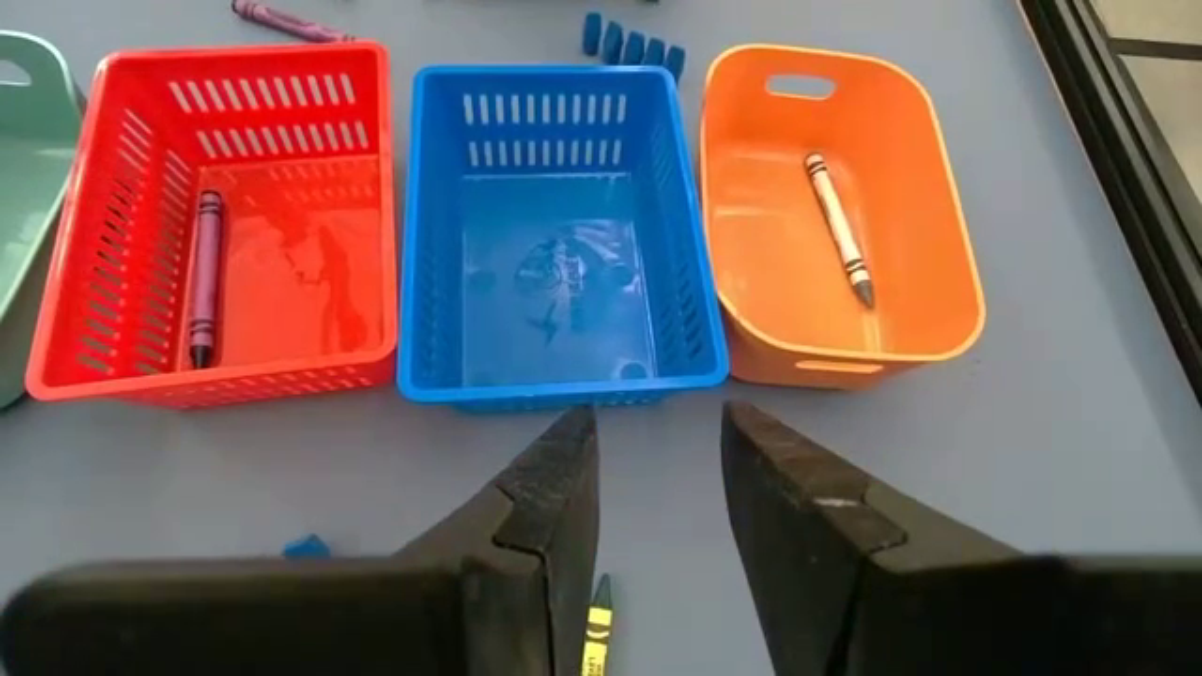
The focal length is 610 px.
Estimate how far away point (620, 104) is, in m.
0.28
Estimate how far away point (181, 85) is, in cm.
26.0
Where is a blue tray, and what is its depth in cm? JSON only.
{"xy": [560, 224], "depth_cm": 29.7}
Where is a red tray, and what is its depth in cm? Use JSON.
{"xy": [310, 263], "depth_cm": 27.6}
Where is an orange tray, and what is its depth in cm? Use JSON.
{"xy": [917, 226], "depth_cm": 27.0}
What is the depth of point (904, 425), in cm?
27.0
